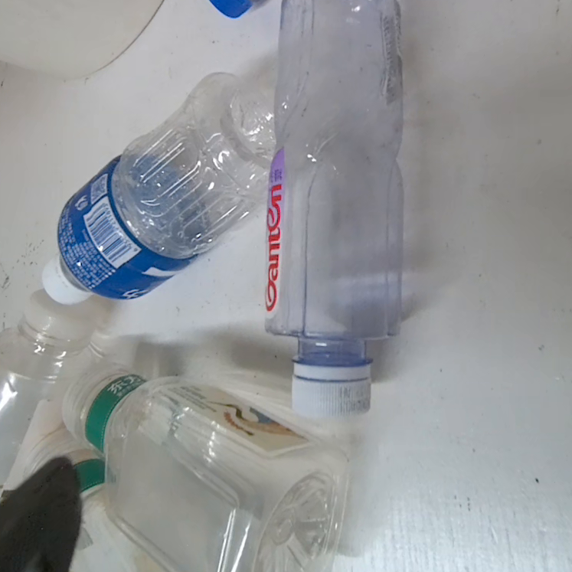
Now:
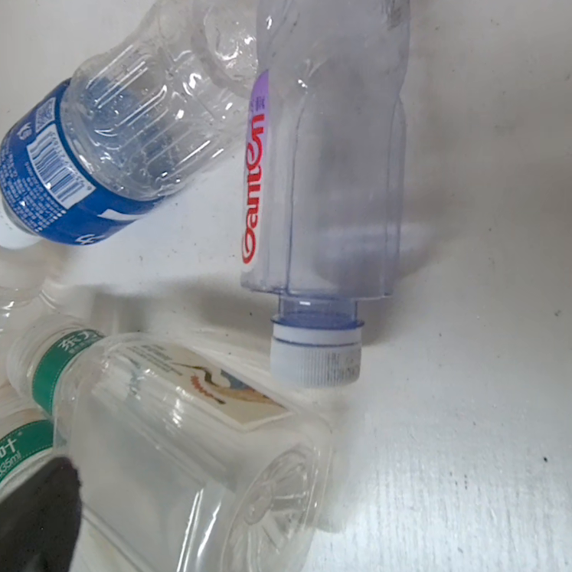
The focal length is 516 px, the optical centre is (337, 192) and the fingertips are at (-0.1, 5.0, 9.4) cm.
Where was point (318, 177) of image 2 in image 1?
[328, 235]
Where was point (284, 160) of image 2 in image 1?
[299, 222]
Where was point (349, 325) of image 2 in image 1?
[359, 362]
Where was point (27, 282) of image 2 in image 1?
[79, 333]
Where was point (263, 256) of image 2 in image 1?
[283, 304]
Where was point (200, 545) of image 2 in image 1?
[234, 561]
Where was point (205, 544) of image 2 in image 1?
[238, 561]
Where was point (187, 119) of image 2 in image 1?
[217, 189]
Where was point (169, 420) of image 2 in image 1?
[206, 451]
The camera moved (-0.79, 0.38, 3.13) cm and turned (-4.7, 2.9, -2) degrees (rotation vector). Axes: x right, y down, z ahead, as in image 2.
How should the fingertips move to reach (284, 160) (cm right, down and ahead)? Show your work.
Match in image 1: (299, 222)
Lens distortion: small, but non-square pixels can throw off triangulation
Depth by eye ≈ 16.6 cm
Right of the camera = (x - centre x) * depth / focal length = (284 - 337) * 16.6 / 516 = -1.7 cm
Down from the camera = (y - centre y) * depth / focal length = (160 - 192) * 16.6 / 516 = -1.0 cm
From the fingertips = (right, down, depth) - fingertips = (-1.7, -1.0, 16.6) - (-0.1, 5.0, 9.4) = (-1.6, -6.0, 7.2) cm
If I closed now, would that point be between the fingertips? no
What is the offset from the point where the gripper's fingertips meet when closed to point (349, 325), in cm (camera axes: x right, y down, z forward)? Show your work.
Match in image 1: (359, 362)
Lens distortion: small
Without the rotation = (359, 362) rotated by (4.7, -2.9, 2) degrees = (328, 316)
Disparity in x = 328 - 349 = -21 px
Pixels from centre = 328 - 337 = -9 px
Depth = (focal length * move right - pixels from centre * move ahead) / disparity = (516 * (-0.79) - (-9) * 3.13) / (-21) = (-407.64 - (-28.17)) / (-21) = -379.47 / (-21) = 18.1 cm
Right of the camera ≈ 0.4 cm
Down from the camera ≈ 4.4 cm
From the fingertips = (right, down, depth) - fingertips = (0.4, 4.4, 18.1) - (-0.1, 5.0, 9.4) = (0.5, -0.6, 8.7) cm
If I closed now, would that point be between the fingertips? no
